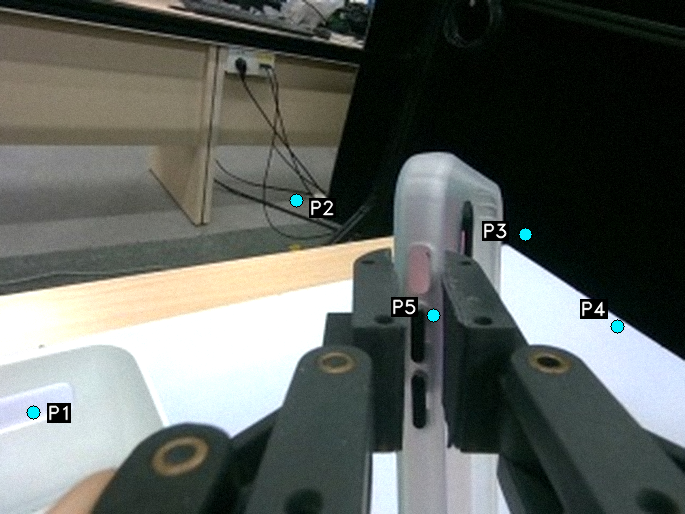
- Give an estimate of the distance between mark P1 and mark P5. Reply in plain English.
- Approximately 24 cm.
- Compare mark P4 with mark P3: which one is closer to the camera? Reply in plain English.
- Mark P4 is nearer.
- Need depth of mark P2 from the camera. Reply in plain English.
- Maybe 219 cm.
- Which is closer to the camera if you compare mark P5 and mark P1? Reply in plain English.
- Mark P5, it seems.
